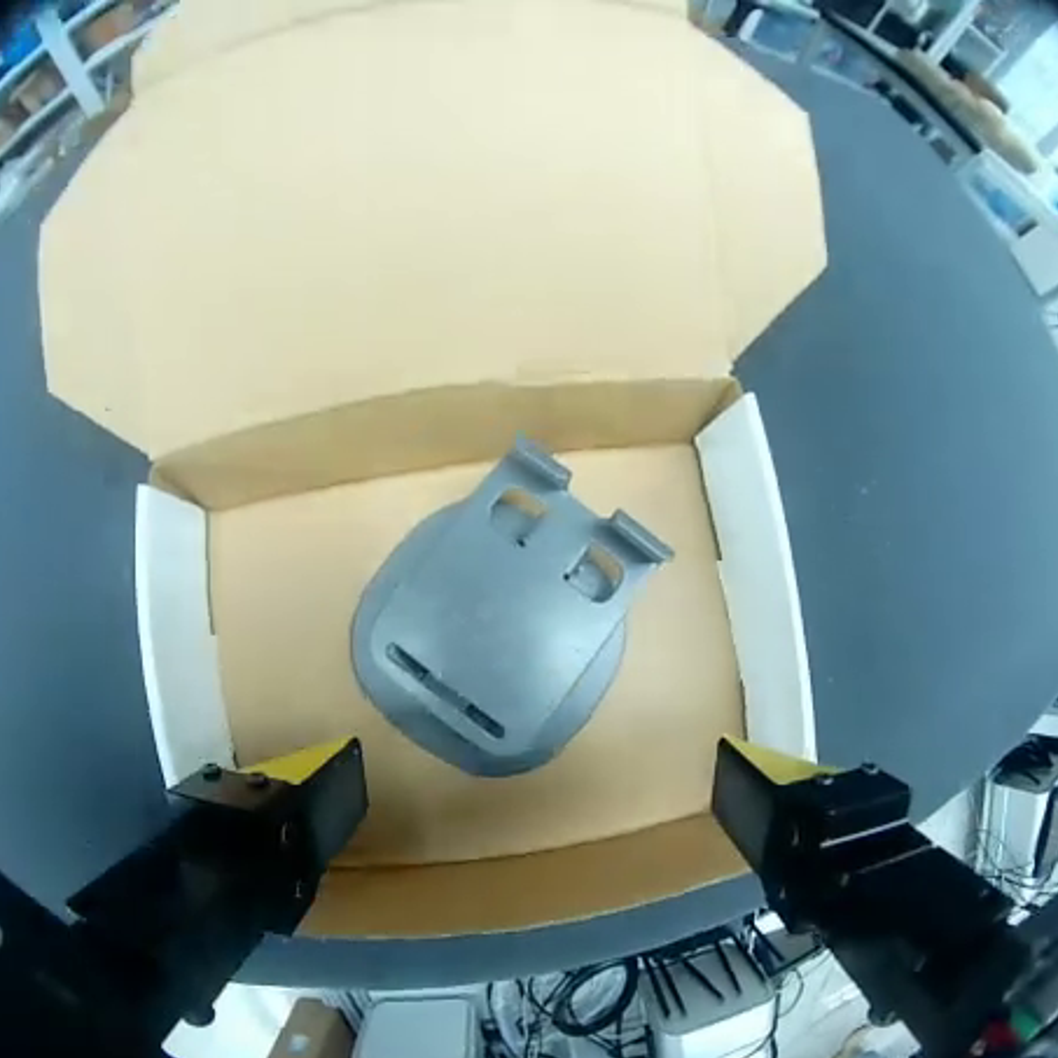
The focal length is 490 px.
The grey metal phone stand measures 8.5 centimeters across.
